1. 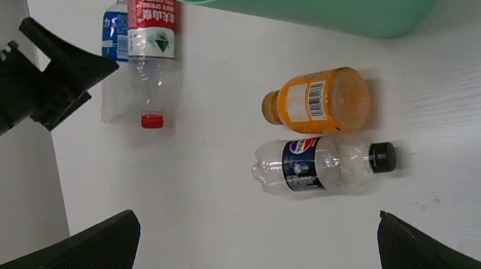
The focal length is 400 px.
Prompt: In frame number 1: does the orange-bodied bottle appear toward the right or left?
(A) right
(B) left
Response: A

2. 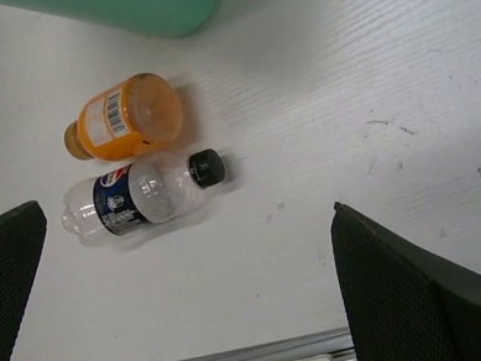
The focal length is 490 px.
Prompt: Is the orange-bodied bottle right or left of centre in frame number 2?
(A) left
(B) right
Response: A

